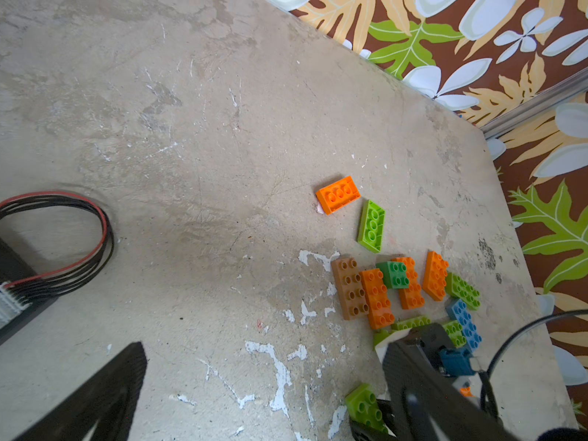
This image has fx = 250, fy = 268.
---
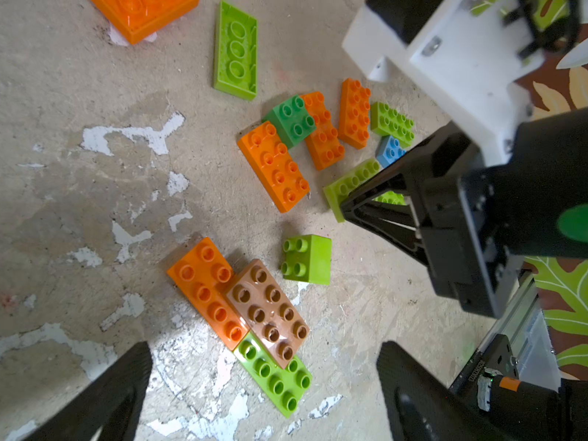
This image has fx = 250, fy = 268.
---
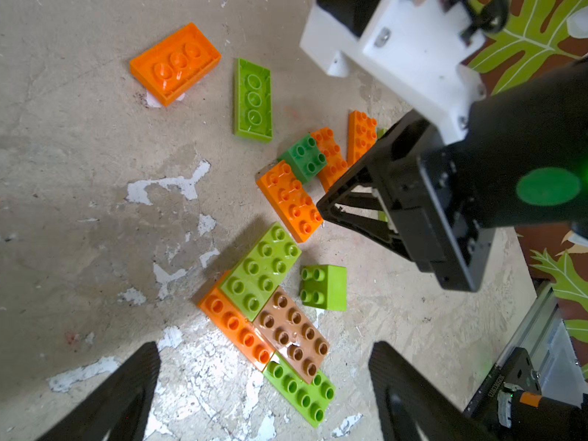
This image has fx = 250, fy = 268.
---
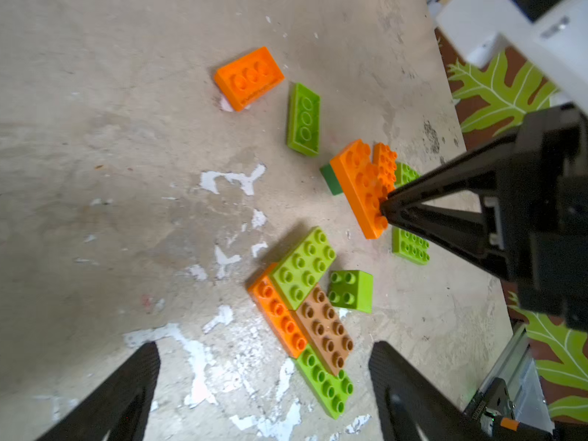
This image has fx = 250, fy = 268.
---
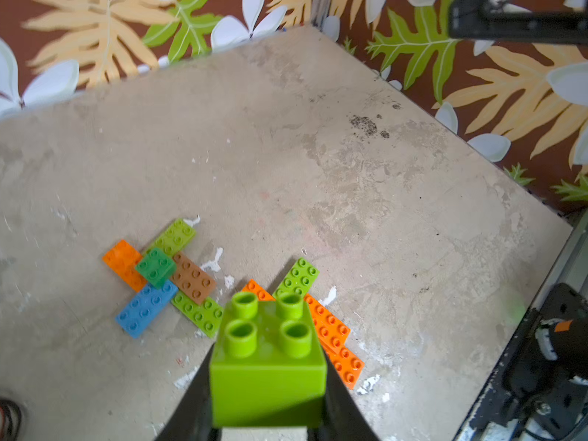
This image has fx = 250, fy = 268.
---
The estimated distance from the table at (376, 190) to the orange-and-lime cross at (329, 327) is 237 millimetres.
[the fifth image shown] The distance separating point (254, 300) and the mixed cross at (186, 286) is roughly 236 millimetres.
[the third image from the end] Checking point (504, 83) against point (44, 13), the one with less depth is point (44, 13).
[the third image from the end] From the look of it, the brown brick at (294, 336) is 183 millimetres from the camera.
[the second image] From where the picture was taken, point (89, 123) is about 130 millimetres away.
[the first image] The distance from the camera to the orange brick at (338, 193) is 338 millimetres.
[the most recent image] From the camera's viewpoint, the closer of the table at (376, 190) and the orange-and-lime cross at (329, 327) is the orange-and-lime cross.
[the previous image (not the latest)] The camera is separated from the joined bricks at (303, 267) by 196 millimetres.
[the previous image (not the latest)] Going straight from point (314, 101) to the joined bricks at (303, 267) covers 164 millimetres.
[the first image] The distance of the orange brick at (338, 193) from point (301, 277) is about 121 millimetres.
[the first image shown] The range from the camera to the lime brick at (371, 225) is 357 millimetres.
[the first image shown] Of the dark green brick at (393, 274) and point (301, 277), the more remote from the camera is the dark green brick at (393, 274).
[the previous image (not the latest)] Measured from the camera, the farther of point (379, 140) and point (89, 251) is point (379, 140).
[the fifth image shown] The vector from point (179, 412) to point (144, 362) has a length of 259 millimetres.
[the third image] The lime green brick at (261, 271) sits 176 millimetres from the camera.
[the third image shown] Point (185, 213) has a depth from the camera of 171 millimetres.
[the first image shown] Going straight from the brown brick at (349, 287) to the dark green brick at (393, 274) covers 72 millimetres.
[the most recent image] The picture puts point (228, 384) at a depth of 65 millimetres.
